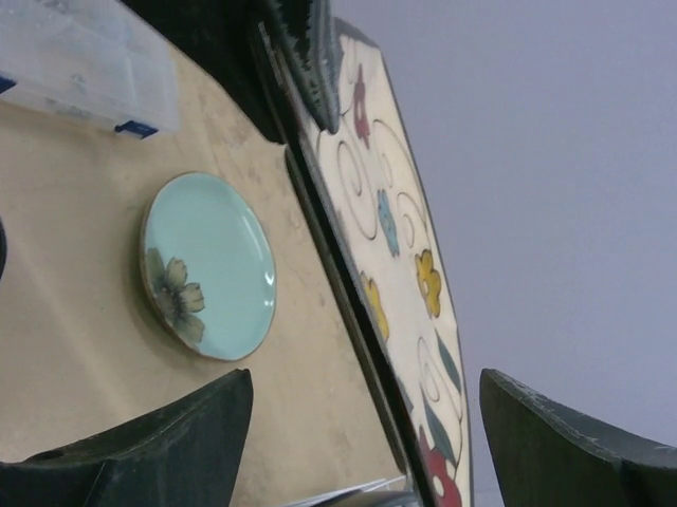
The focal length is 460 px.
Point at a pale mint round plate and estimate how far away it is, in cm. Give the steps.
Position in the image: (209, 271)
Edge pixels: (174, 179), (241, 357)
Size in the image = √((241 - 174)² + (357 - 179)²) = 190 px
Physical size ≈ 19.3 cm
Distance = focal length · physical size / size in the image = 460 · 19.3 / 190 = 46.7 cm
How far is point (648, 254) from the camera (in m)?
0.645
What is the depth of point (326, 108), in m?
0.127
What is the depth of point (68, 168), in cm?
37.0
